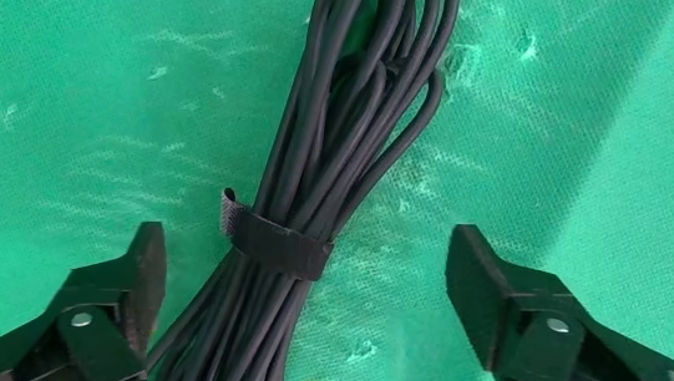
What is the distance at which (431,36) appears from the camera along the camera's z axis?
0.148 metres

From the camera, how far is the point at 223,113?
0.162 meters

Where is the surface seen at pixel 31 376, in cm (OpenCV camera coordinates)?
(-5.9, 3.6, 9.7)

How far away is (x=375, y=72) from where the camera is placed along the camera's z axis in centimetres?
14.3

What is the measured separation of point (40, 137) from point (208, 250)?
0.062 meters

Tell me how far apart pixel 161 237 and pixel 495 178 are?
0.101 m

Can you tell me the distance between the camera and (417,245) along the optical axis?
0.173 metres

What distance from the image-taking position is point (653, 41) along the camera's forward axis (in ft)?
0.558

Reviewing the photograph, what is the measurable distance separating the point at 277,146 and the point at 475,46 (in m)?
0.066

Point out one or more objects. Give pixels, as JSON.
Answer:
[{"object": "cable", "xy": [335, 147]}]

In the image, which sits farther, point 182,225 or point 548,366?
point 182,225

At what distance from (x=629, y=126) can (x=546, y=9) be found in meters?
0.044

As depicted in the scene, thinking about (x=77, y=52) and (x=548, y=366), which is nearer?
(x=548, y=366)

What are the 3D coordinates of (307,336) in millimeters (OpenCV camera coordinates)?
(-10, 48, 174)

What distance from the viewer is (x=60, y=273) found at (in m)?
0.164

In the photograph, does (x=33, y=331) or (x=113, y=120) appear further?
(x=113, y=120)

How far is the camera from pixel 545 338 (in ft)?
0.367

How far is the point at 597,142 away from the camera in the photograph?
0.173m
